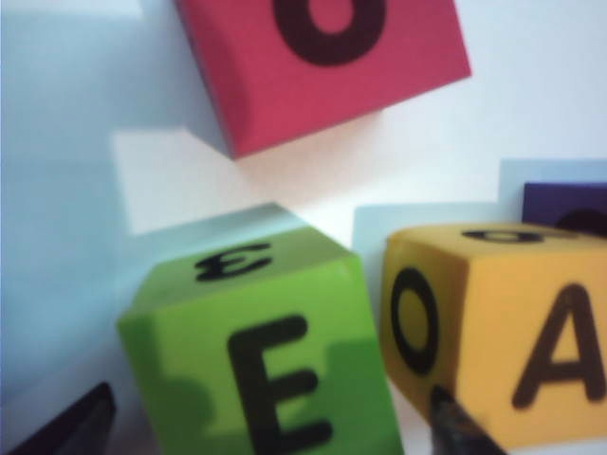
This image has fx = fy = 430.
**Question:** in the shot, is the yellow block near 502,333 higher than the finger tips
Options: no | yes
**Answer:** yes

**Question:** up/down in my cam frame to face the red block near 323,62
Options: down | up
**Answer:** up

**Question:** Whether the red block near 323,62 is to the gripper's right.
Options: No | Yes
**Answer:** Yes

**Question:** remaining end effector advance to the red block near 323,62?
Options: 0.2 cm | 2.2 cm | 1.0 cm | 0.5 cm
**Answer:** 2.2 cm

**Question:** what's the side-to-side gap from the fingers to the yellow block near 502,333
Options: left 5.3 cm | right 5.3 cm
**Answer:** right 5.3 cm

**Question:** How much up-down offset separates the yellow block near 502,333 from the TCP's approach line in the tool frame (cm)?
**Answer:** up 1.0 cm

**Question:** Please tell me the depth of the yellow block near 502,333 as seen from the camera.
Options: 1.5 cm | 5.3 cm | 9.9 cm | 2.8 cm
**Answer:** 9.9 cm

